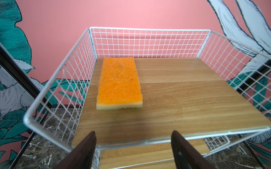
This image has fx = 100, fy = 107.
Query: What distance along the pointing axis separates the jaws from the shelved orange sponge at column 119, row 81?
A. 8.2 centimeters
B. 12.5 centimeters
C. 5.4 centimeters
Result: A
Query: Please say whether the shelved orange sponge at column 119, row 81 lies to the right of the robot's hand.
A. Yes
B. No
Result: B
